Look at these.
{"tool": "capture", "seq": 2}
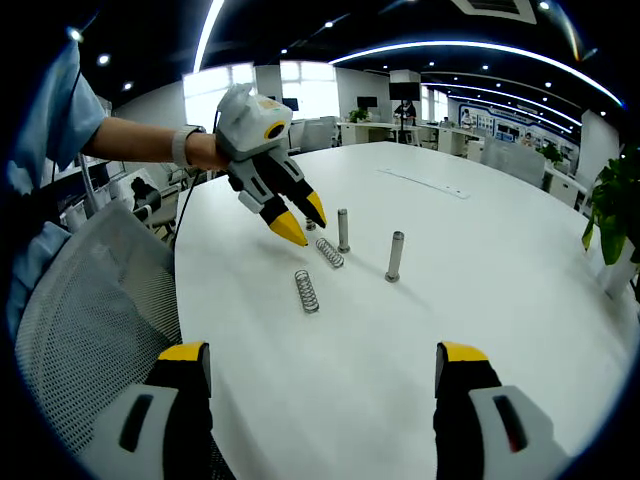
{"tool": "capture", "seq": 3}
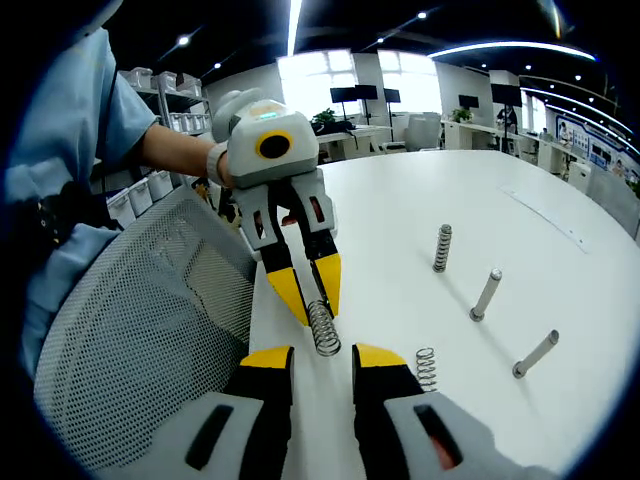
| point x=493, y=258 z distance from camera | 222mm |
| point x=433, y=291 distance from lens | 208mm |
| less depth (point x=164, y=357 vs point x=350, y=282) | point x=164, y=357 |
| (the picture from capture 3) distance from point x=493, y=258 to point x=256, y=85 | 4848mm |
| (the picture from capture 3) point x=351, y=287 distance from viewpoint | 239mm |
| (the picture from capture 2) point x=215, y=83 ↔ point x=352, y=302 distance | 4976mm |
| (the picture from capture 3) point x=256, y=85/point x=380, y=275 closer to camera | point x=380, y=275 |
